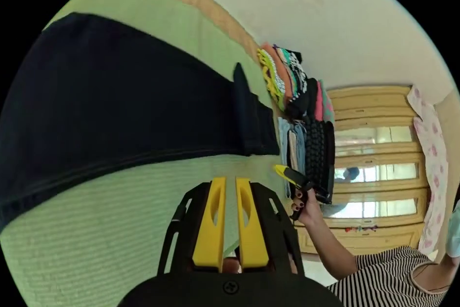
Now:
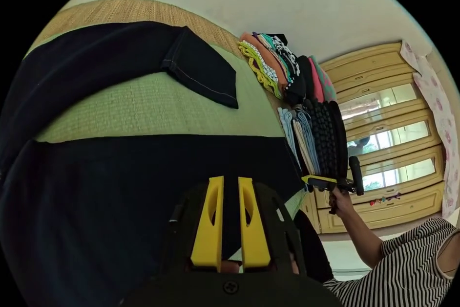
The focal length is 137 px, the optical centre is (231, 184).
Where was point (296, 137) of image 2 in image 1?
[289, 146]
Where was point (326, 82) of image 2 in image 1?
[328, 107]
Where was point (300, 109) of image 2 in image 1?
[298, 123]
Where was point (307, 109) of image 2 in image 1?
[305, 123]
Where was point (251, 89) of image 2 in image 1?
[258, 92]
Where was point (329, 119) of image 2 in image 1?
[323, 136]
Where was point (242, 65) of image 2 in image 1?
[256, 70]
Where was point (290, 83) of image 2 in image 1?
[295, 98]
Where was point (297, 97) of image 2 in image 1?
[298, 111]
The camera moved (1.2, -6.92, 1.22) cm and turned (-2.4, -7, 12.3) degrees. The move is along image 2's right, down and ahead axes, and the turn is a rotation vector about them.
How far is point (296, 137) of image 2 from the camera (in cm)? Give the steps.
In image 1: (289, 146)
Lens distortion: too large to triangulate
Estimated depth ≈ 69.5 cm
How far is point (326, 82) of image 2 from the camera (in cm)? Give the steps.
In image 1: (328, 107)
Lens distortion: too large to triangulate
Estimated depth ≈ 80.7 cm
